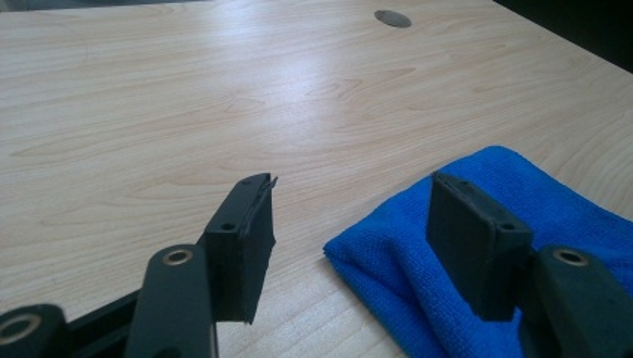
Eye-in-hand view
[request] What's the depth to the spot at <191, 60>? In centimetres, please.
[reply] 27.6 centimetres.
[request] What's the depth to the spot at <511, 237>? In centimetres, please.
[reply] 7.0 centimetres.
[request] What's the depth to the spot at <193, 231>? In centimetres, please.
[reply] 17.3 centimetres.
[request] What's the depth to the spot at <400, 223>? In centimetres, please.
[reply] 16.5 centimetres.
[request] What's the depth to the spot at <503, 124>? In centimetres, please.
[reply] 29.4 centimetres.
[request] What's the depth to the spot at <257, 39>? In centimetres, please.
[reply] 31.8 centimetres.
